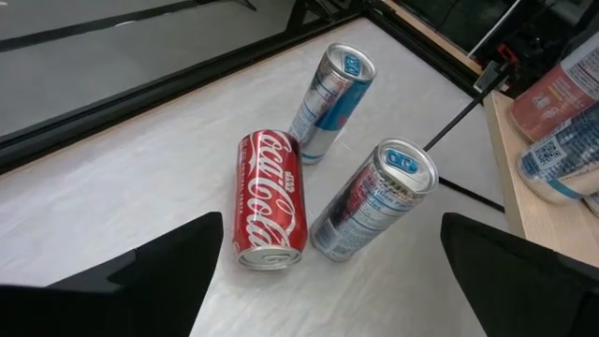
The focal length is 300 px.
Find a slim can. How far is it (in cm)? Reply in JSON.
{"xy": [558, 163], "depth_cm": 21.4}
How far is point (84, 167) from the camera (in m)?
0.277
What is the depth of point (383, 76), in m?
0.545
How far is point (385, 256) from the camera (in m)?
0.335
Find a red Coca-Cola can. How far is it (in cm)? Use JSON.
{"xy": [271, 227], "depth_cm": 23.5}
